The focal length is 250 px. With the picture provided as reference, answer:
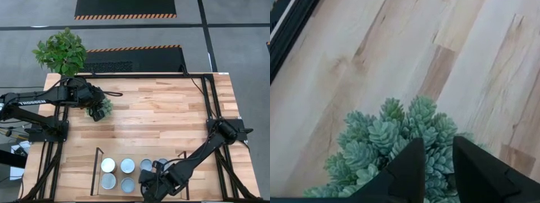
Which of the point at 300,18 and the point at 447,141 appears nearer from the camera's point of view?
the point at 447,141

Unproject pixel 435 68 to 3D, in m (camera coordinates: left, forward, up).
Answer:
(-0.040, 0.324, 0.042)

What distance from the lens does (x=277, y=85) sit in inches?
14.19

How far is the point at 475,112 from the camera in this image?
0.985 ft

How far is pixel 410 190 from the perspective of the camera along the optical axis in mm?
61

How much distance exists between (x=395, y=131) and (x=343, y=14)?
0.25 meters

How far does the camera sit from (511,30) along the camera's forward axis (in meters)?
0.32

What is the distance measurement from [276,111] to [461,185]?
1.079ft

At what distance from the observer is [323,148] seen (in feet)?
1.07

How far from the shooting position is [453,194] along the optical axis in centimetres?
18.4

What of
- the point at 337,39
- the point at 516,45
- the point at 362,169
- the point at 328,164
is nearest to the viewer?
the point at 362,169

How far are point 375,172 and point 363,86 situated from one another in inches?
7.24

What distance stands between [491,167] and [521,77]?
26.0 cm

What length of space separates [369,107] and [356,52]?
84mm

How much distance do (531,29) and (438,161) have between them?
0.23m

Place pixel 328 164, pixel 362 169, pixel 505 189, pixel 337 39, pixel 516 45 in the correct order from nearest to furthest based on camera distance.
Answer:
1. pixel 505 189
2. pixel 362 169
3. pixel 328 164
4. pixel 516 45
5. pixel 337 39

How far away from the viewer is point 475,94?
30.6 cm

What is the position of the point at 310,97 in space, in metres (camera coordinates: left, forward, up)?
(0.130, 0.346, 0.005)

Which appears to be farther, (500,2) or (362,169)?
(500,2)

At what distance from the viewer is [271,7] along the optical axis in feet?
5.03

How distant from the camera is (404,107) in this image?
12.51 inches

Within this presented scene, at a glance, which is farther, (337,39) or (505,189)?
(337,39)

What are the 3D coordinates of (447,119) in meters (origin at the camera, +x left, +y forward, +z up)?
(-0.033, 0.196, -0.014)
